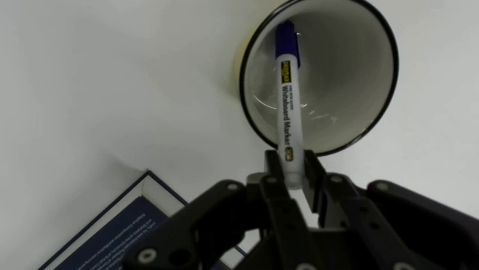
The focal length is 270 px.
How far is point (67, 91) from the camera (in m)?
0.232
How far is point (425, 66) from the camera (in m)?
0.261
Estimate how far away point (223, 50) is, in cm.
23.4
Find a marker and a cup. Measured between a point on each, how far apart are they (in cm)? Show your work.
Marker: at (290, 126), depth ≈ 16.8 cm
Cup: at (341, 121), depth ≈ 21.1 cm
Gap in the image plane ≈ 4.8 cm
Depth gap = 21.1 - 16.8 = 4.3 cm
Distance = √(gap in the image plane² + depth gap²) = √(4.8² + 4.3²) = 6.4 cm
